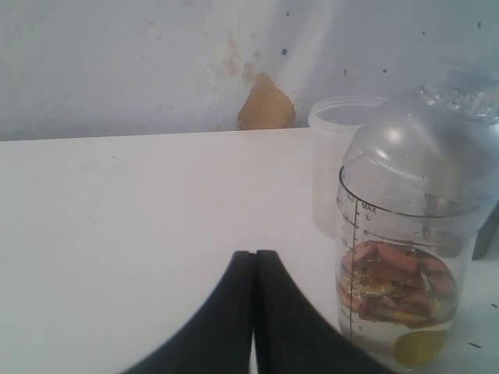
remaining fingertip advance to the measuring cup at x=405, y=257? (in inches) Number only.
4
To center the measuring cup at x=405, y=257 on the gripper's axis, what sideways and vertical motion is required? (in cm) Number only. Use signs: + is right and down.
+10, +6
